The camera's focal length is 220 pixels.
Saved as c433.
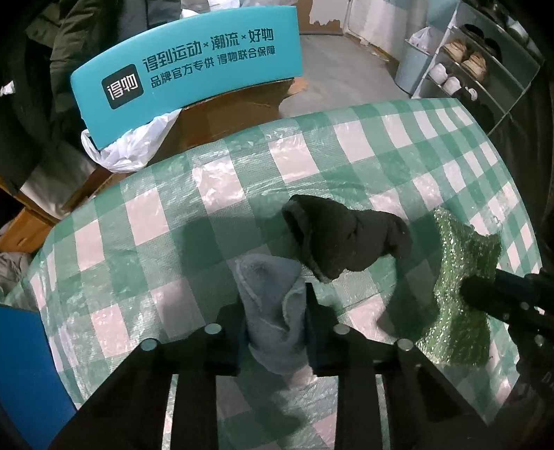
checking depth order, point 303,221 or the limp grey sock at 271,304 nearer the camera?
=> The limp grey sock at 271,304.
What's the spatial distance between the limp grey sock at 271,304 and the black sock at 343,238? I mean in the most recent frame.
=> 5.2 cm.
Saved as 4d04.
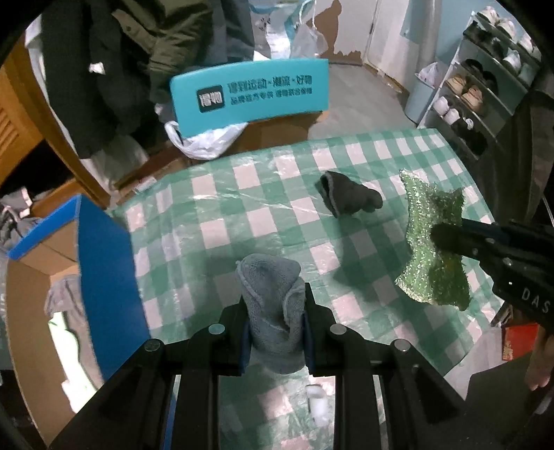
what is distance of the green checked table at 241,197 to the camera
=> 27.9 cm.
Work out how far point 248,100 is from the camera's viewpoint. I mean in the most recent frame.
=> 38.6 cm.
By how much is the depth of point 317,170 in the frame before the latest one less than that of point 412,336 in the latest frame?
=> 4.7 cm.
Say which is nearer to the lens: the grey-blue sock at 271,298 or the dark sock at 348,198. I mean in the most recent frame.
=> The grey-blue sock.
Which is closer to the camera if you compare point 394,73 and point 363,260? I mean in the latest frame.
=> Point 363,260.
